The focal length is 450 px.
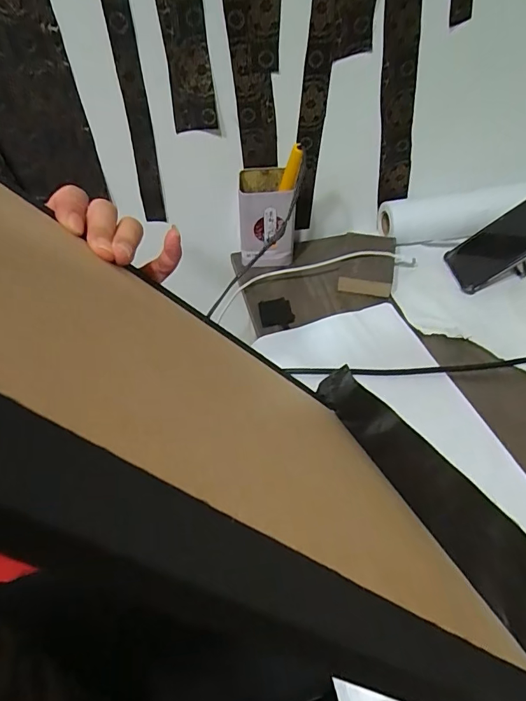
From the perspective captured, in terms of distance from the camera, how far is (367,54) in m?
0.51

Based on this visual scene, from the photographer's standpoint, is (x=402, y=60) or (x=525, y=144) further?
(x=525, y=144)

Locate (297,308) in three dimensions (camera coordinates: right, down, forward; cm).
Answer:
(4.5, -5.4, 58.4)

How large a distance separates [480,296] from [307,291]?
22.5cm

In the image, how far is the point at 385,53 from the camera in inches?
20.09

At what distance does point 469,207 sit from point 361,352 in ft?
1.05

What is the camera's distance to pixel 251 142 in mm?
554

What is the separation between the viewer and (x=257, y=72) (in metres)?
0.50

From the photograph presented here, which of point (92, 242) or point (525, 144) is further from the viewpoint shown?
point (525, 144)

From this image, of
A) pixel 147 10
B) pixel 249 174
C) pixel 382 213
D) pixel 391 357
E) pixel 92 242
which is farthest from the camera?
pixel 382 213

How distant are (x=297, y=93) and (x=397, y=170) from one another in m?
0.19

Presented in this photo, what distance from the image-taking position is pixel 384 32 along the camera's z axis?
19.38 inches

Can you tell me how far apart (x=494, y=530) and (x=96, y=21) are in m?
0.56

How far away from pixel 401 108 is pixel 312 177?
0.442ft

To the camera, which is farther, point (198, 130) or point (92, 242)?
point (198, 130)

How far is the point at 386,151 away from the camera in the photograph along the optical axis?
0.60 m

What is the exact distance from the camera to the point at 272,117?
53.7cm

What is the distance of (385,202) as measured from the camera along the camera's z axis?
0.63 meters

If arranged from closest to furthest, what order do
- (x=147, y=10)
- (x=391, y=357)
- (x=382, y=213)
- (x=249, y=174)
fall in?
(x=147, y=10), (x=391, y=357), (x=249, y=174), (x=382, y=213)

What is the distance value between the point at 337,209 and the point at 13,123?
42.0cm

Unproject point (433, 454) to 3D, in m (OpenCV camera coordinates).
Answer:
(0.090, 0.055, 0.237)

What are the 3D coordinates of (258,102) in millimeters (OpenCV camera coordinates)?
(-5, -290, 527)

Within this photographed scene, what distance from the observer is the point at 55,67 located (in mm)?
448
